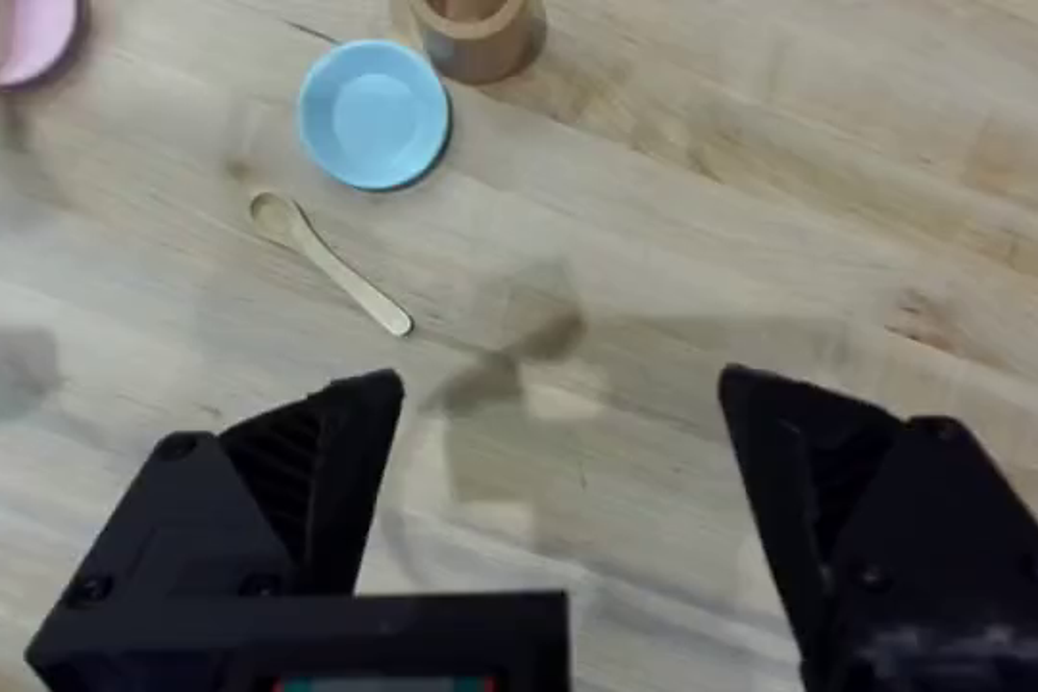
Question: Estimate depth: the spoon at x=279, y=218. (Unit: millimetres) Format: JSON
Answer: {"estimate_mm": 381}

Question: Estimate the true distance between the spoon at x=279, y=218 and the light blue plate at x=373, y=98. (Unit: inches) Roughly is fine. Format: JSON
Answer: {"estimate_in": 3}

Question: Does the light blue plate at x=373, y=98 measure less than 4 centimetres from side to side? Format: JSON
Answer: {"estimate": false}

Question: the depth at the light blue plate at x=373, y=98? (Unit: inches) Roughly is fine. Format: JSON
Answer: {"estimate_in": 15}

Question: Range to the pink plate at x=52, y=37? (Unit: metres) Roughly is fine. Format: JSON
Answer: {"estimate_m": 0.37}

